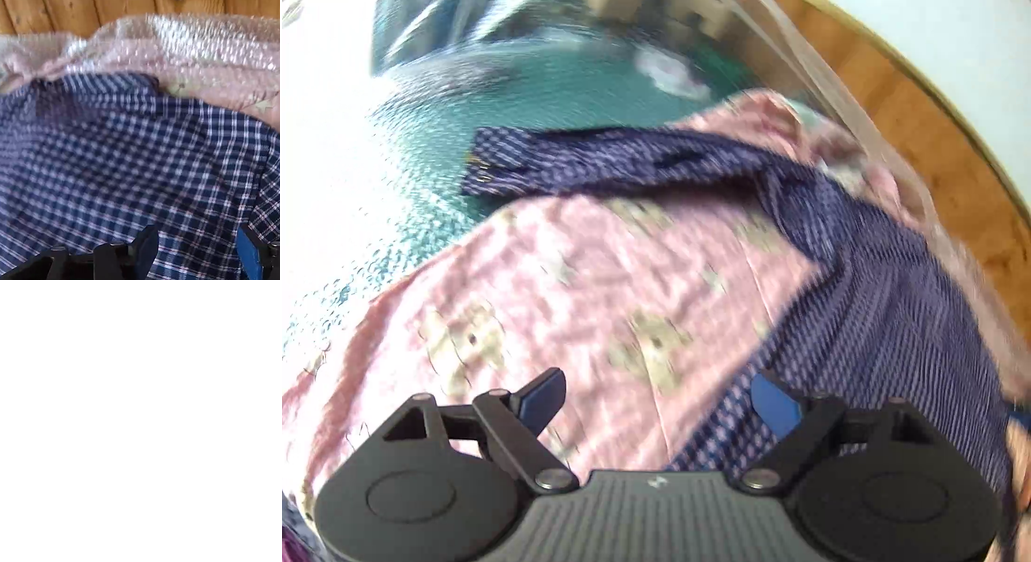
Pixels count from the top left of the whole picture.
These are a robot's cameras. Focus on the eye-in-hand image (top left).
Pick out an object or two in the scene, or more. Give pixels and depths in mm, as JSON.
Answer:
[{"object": "shirt", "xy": [105, 167], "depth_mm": 226}]

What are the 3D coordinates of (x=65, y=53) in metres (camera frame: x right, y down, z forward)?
(-0.113, -0.128, 0.378)

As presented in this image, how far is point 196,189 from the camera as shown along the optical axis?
0.20 meters

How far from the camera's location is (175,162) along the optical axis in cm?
21.9

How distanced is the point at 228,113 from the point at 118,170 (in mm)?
113

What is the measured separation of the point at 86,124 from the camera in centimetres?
26.3

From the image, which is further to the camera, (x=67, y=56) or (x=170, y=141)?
(x=67, y=56)

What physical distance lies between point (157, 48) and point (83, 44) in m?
0.12

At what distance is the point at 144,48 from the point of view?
0.33m

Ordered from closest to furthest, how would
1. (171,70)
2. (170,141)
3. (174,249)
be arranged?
(174,249) < (170,141) < (171,70)

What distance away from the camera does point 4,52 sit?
0.41m

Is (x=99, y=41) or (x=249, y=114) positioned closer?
(x=249, y=114)

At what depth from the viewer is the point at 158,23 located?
1.059ft

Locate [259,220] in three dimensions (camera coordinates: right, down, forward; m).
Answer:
(0.083, 0.056, 0.172)

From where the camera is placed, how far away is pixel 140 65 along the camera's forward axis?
1.091 feet

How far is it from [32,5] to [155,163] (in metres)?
0.32

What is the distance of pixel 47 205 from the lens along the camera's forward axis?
216 mm

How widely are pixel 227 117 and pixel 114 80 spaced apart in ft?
0.46
